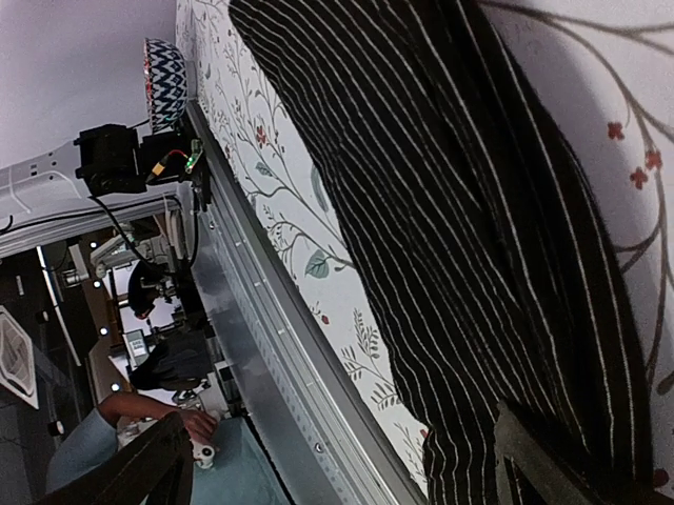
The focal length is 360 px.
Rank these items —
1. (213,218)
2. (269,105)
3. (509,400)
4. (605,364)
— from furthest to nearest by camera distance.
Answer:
1. (213,218)
2. (269,105)
3. (509,400)
4. (605,364)

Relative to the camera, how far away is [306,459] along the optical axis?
13.50 inches

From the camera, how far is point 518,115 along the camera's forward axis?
0.071 m

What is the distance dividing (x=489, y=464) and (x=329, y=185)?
11.5 centimetres

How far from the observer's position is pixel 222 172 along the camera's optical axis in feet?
1.190

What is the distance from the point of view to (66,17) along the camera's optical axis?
0.362m

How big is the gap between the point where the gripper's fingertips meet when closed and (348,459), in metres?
0.176

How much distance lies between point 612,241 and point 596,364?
29mm

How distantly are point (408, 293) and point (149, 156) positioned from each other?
1.347 ft

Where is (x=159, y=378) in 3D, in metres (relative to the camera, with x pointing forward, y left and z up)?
(2.301, 1.316, -0.939)

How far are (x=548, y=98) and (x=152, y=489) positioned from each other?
135 mm

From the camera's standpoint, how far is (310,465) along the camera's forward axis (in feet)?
1.121

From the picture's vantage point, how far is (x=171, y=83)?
31.9cm

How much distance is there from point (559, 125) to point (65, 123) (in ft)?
2.324

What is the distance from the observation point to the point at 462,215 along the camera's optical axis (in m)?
0.086

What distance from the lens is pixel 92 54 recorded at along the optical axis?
0.432 m

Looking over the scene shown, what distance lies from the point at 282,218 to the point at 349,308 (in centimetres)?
7.7

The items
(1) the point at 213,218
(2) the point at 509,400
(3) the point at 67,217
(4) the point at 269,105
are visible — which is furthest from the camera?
(3) the point at 67,217

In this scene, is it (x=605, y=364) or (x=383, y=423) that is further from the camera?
(x=383, y=423)

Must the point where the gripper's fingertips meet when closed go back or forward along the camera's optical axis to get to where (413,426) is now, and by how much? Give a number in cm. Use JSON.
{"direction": "forward", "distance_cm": 5.4}

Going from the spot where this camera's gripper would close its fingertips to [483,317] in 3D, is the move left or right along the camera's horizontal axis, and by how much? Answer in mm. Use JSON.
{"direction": "right", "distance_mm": 37}

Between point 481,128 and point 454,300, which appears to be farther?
point 454,300

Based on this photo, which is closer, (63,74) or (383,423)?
(383,423)

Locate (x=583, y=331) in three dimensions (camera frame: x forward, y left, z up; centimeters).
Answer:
(6.9, -5.7, -1.9)

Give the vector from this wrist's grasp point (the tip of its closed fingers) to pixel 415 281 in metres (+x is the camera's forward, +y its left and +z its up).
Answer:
(0.016, -0.022, 0.043)

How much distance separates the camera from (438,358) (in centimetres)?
10.8

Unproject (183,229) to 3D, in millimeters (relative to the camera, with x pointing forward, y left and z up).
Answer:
(811, 374, 49)
